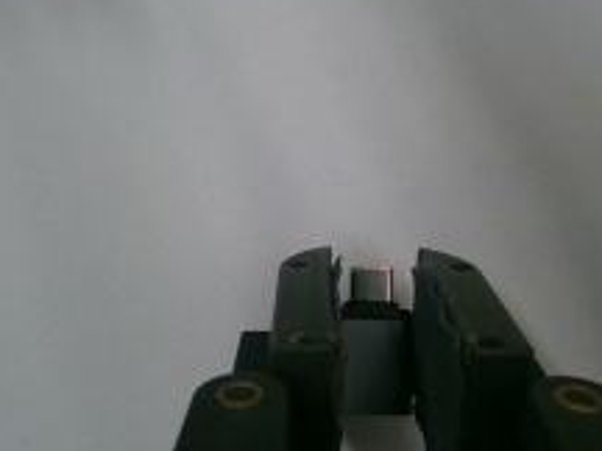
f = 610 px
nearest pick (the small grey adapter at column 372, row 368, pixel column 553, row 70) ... The small grey adapter at column 372, row 368.
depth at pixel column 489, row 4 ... 5.5 in.
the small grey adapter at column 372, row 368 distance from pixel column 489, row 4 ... 3.7 in.
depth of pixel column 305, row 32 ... 5.6 in.
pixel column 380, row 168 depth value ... 5.1 in.
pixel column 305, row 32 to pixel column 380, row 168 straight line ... 1.5 in.
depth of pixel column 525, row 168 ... 5.0 in.
